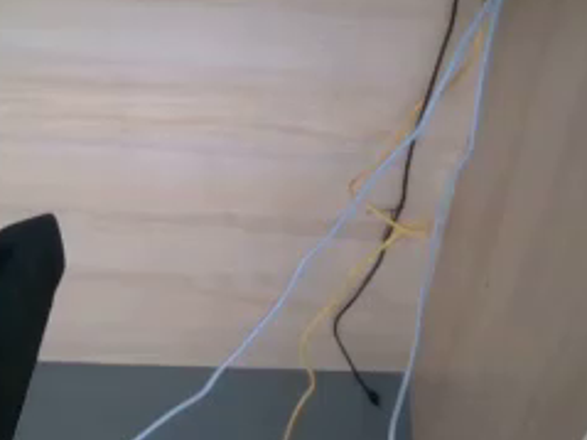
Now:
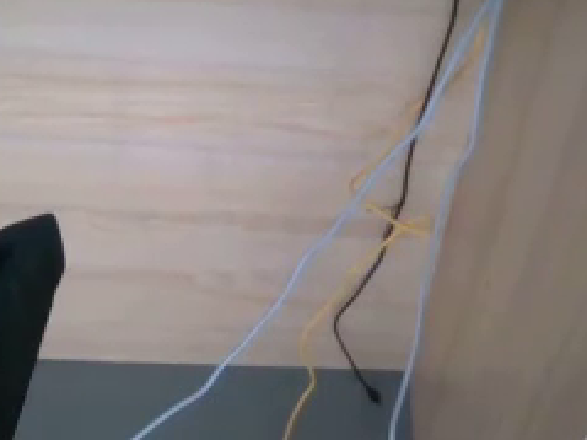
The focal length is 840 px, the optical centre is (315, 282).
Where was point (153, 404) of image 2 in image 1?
[153, 406]
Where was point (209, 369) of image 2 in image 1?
[209, 371]
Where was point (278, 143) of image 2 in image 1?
[278, 145]
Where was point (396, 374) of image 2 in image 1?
[395, 376]
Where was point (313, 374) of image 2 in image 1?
[312, 376]
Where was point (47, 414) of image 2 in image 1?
[47, 415]
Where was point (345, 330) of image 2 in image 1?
[344, 332]
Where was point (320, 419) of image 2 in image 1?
[320, 420]
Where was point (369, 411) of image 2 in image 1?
[368, 413]
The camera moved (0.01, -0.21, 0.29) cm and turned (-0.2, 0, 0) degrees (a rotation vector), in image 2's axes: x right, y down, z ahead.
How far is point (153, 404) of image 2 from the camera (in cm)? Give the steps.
In image 1: (153, 406)
Lens distortion: small
With the camera's turn undone = (153, 406) rotated by (0.2, 0, 0) degrees = (153, 403)
Shift in y = 403 - 404 = -1 px, too small to triangulate
Depth by eye ~ 120.8 cm
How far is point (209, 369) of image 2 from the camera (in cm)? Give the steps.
In image 1: (209, 371)
Lens distortion: small
With the camera's turn undone = (209, 371) rotated by (0.2, 0, 0) degrees = (209, 368)
Shift in y = 368 - 369 = -1 px, too small to triangulate
Depth by eye ~ 124.1 cm
